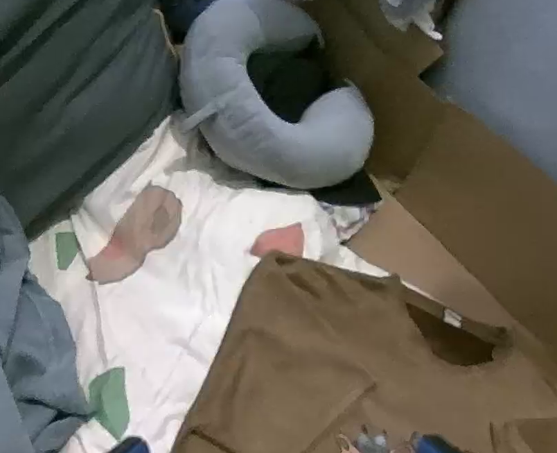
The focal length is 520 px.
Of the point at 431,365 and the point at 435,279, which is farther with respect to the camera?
the point at 435,279

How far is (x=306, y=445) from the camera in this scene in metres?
0.530

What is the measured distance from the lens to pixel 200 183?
65.4 cm

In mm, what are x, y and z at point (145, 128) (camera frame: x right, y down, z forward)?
(-169, -130, 636)

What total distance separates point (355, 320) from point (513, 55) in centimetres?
42.6

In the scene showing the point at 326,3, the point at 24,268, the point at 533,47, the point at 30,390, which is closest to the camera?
the point at 30,390

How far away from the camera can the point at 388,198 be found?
85.2 cm

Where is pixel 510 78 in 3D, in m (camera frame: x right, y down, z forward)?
(0.316, -0.219, 0.640)

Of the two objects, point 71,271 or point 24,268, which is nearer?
point 24,268

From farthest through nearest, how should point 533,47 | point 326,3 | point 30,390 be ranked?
point 326,3 > point 533,47 > point 30,390

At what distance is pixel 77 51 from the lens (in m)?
0.517

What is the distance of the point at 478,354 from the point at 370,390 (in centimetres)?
18.5

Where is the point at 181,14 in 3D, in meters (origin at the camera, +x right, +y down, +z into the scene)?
(-0.134, -0.305, 0.674)

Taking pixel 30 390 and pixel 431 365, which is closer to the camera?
pixel 30 390

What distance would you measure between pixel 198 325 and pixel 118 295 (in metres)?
0.105

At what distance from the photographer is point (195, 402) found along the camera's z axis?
1.740 ft

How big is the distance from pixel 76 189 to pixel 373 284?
404 mm

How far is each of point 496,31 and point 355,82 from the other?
22.9cm

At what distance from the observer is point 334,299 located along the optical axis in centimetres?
64.8

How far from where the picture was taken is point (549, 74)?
59.7cm

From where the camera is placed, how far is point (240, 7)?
0.648 meters

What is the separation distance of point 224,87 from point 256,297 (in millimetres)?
258

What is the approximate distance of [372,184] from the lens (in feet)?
2.554
